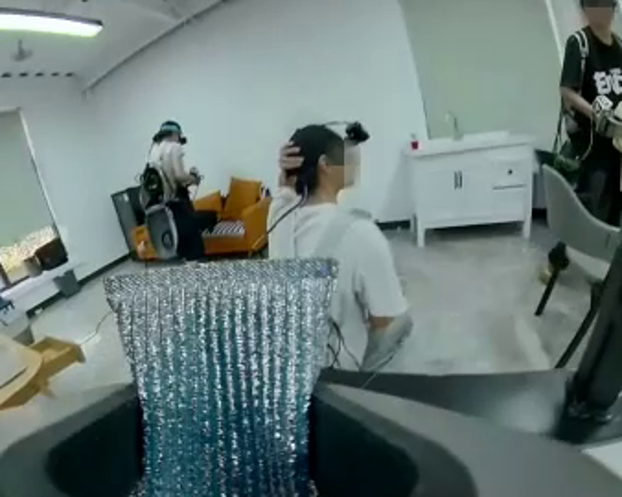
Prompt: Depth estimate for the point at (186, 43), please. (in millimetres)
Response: around 2450 mm

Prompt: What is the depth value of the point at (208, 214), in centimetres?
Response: around 275.3 cm

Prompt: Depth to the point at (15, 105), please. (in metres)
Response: around 1.851 m

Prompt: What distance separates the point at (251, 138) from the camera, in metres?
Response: around 2.807 m

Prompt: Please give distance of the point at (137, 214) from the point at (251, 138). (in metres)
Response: around 1.803 m

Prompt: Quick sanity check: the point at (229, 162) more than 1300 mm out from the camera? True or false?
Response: true

